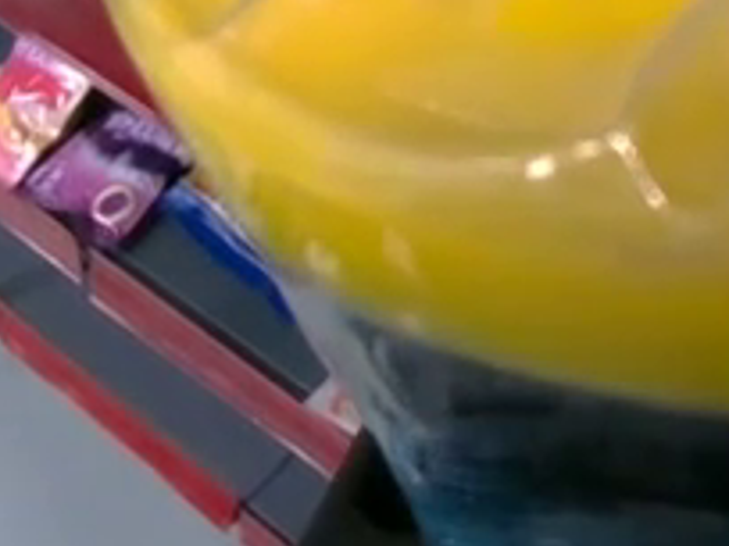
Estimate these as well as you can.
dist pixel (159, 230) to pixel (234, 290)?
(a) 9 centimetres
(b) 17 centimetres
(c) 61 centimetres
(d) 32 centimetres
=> a
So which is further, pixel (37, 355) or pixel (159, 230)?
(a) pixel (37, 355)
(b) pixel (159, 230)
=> a
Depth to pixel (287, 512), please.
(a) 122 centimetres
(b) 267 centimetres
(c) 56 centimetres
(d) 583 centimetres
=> a
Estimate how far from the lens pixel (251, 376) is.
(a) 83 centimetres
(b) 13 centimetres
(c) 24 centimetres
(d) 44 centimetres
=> a
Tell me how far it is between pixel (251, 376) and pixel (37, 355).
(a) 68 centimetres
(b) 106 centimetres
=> a
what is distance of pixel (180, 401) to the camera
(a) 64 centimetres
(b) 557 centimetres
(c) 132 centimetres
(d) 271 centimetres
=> c
